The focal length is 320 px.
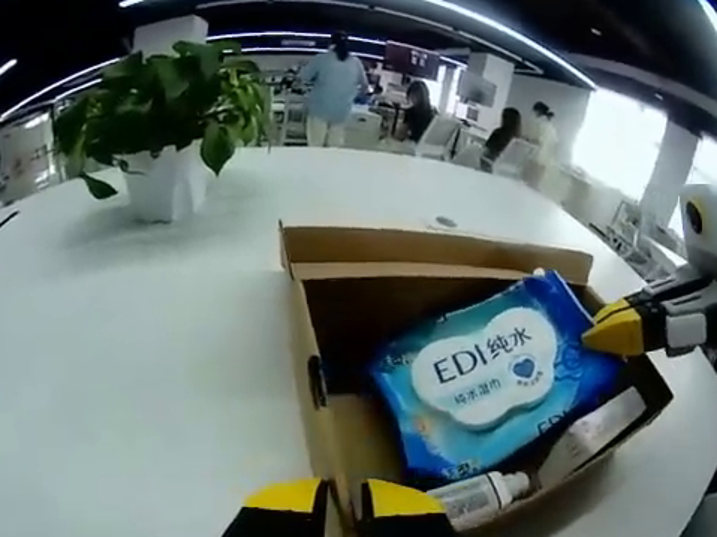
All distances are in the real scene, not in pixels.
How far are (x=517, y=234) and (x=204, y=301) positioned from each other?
0.588 meters

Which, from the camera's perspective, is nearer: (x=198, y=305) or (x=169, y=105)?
(x=198, y=305)

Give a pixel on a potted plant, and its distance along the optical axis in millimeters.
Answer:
(163,117), 319 millimeters

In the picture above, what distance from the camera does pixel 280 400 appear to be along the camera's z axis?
0.700 feet

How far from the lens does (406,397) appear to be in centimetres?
18.4

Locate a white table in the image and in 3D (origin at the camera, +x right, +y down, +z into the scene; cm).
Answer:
(77, 379), at (-25.2, 8.2, 18.4)

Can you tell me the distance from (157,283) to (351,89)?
8.510 feet

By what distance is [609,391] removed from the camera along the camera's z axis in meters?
0.156

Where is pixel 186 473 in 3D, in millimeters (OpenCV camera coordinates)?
(-113, 127, 149)

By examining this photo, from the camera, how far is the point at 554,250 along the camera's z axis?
32.9 cm

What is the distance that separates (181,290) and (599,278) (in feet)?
2.428

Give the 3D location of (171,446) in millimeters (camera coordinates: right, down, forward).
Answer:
(-130, 116, 162)

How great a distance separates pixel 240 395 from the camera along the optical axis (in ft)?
0.689

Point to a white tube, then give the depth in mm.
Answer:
[596,434], 145 mm

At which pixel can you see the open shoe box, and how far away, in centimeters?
(328, 337), 21.5 centimeters

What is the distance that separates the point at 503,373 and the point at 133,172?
0.510 meters

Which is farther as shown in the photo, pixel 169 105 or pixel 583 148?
pixel 583 148

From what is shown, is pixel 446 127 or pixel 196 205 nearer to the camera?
pixel 196 205

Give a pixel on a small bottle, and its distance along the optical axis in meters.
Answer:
[482,497], 0.136 meters

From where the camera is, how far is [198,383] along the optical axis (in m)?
0.212

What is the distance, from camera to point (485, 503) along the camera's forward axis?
13.3 cm

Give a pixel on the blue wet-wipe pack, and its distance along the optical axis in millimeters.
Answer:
[499,376], 181 millimeters

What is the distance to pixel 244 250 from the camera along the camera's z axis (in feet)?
1.265
